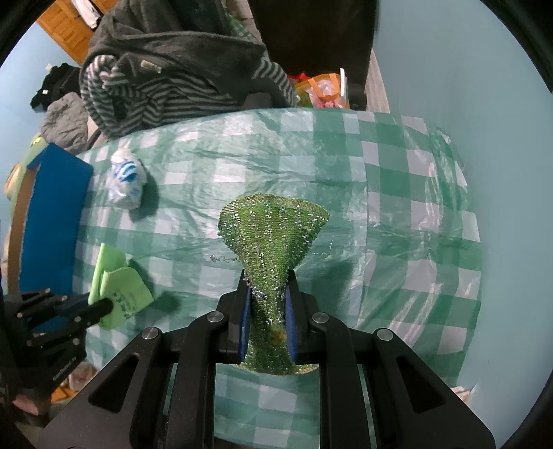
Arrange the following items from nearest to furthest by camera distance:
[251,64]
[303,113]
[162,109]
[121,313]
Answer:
[121,313] < [303,113] < [251,64] < [162,109]

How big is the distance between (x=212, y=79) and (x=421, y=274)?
44.0cm

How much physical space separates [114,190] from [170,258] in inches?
4.41

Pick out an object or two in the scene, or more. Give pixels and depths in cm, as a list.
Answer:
- glittering green scouring cloth (273, 228): 11.2 cm

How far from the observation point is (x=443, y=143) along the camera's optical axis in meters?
0.171

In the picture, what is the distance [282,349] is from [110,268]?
0.183 meters

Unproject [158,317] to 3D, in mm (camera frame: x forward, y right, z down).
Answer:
(196, -120, 103)

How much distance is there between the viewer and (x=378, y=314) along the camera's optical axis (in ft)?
0.504

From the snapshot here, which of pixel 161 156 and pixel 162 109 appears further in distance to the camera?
pixel 162 109

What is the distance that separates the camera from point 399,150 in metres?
0.184

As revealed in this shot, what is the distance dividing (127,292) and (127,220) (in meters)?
0.105

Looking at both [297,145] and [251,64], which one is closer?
[297,145]

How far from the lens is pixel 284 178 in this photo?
0.203m

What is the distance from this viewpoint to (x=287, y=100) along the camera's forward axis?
406 mm

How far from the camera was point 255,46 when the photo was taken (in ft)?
0.868

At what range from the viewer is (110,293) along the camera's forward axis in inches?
6.21

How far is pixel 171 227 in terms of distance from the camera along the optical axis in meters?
0.217

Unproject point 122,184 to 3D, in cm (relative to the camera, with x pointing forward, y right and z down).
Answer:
(19.6, -16.1, -4.4)
